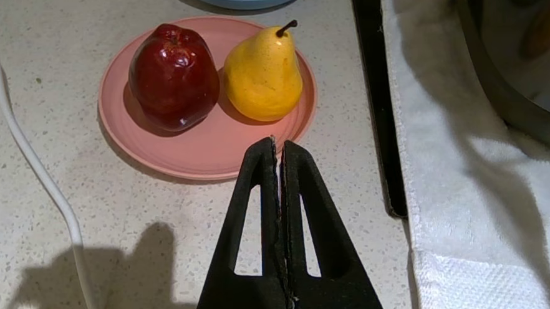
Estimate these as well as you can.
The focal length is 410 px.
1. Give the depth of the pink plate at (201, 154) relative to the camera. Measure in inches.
12.9 inches
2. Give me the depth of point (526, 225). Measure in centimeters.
32.6 centimeters
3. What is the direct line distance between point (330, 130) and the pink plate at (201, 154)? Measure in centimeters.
11.6 centimeters
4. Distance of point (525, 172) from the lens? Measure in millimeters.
357 millimeters
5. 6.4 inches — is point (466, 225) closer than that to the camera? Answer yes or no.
no
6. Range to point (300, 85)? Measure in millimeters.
344 millimeters
